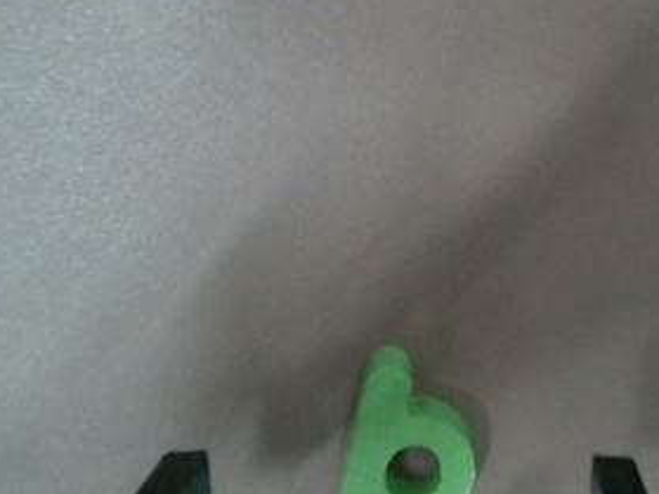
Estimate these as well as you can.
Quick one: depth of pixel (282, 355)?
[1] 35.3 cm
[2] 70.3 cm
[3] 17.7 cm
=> 3
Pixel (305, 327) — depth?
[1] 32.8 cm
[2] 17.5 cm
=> 2
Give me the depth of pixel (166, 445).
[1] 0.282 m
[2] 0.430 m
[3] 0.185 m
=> 3
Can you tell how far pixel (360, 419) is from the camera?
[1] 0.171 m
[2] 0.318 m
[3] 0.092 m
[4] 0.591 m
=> 1
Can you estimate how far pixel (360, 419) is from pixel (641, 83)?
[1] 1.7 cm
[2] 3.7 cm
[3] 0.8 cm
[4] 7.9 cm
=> 4
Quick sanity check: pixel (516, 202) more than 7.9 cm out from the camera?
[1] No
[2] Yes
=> 2
